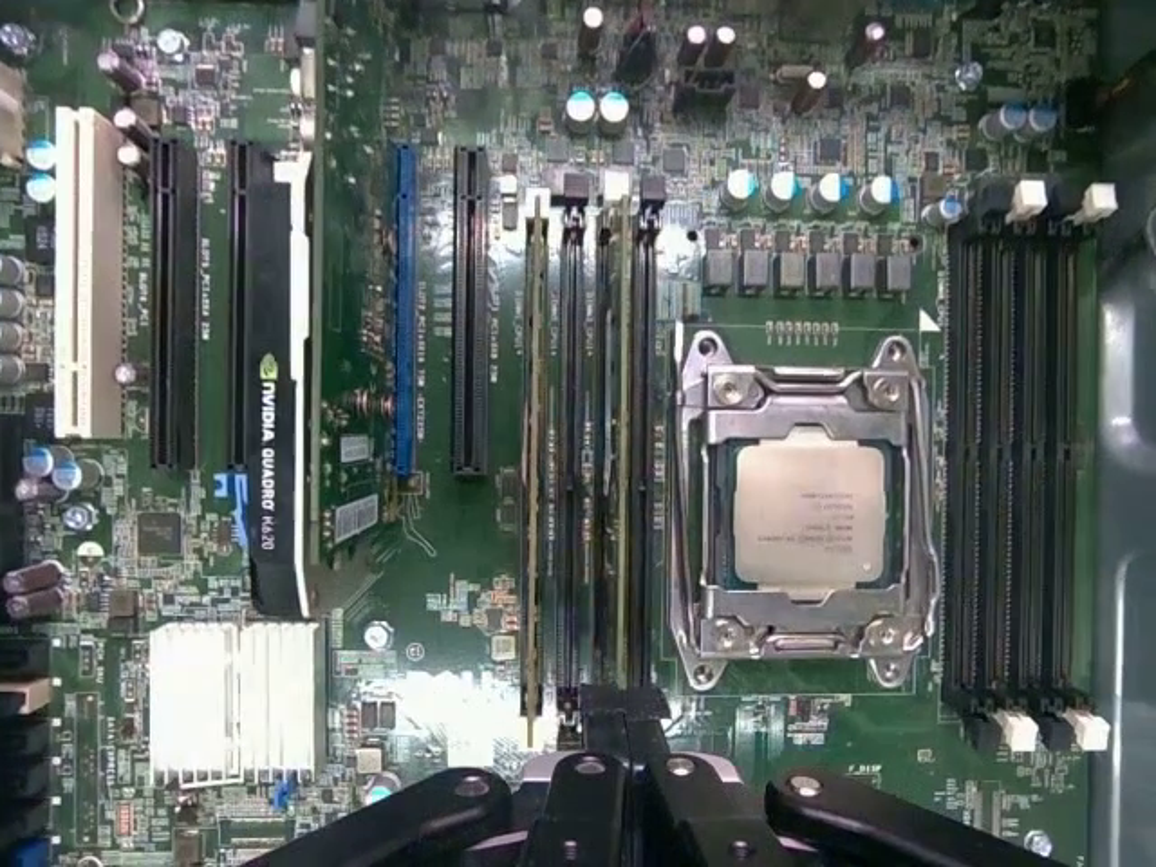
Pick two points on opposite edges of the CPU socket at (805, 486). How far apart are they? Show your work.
Physical size ≈ 8.3 cm
Opposite edges: (801, 657), (809, 368)
Apparent size = √((809 − 801)² + (657 − 368)²) = 289 px
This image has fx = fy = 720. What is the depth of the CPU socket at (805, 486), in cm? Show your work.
Depth = focal length × physical size ÷ apparent size = 720 × 8.3 ÷ 289 = 20.7 cm
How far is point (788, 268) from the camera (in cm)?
20.1
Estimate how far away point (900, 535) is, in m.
0.207
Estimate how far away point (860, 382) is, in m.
0.205
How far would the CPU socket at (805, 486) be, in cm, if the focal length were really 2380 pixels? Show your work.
Depth = focal length × physical size ÷ apparent size = 2380 × 8.3 ÷ 289 = 68.4 cm
